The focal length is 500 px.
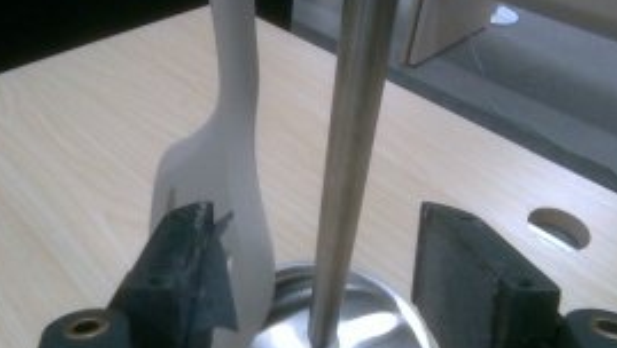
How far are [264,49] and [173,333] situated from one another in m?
0.576

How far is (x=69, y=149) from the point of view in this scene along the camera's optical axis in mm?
446

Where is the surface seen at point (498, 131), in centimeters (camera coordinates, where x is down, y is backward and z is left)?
(-13.0, -162.6, -59.3)

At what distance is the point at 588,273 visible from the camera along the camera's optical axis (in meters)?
0.397

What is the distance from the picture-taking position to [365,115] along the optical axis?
0.655 ft

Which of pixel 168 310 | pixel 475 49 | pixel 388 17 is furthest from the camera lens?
pixel 475 49

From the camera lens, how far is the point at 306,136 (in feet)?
1.623

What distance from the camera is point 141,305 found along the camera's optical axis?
0.224ft

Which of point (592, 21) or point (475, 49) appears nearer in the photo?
point (592, 21)

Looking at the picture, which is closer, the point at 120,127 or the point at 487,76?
the point at 120,127

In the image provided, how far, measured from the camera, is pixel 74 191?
409 mm

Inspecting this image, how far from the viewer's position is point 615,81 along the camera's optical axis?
1919mm

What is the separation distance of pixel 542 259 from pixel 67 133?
43.3 centimetres

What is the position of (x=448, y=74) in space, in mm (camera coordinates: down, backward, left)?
(-356, -1870, -499)

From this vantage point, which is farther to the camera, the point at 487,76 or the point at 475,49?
the point at 475,49

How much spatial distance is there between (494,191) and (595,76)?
5.766ft

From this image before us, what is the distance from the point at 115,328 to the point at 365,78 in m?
0.144

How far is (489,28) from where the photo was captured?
215.8 centimetres

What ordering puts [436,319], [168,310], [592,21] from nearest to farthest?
[168,310] < [436,319] < [592,21]

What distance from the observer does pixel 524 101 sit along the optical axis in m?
1.771

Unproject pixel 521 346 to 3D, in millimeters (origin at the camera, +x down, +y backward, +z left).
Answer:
(25, -73, -31)

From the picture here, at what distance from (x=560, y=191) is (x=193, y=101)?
36.4cm

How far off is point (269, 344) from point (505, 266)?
263mm
